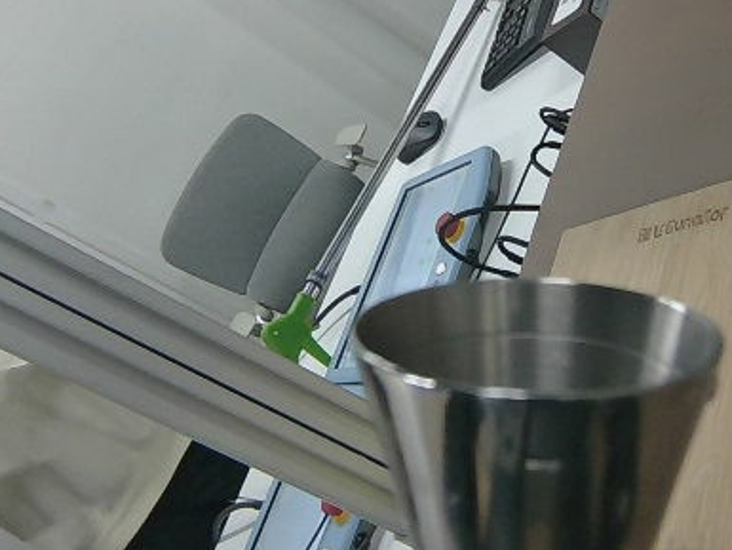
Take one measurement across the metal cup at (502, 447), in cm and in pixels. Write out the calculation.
Actual span: about 6.5 cm
Edge pixels: (386, 447), (685, 447)
Span in the image = 685 - 386 = 299 px
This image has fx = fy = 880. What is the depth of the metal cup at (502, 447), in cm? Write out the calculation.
Distance from the camera = focal length * actual span / span in the image = 880 * 6.5 / 299 = 19.1 cm
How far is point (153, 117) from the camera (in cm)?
261.6
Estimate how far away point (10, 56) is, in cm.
244.3
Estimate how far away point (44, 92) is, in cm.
246.9
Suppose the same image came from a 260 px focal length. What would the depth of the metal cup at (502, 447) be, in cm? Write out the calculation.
Distance from the camera = focal length * actual span / span in the image = 260 * 6.5 / 299 = 5.7 cm
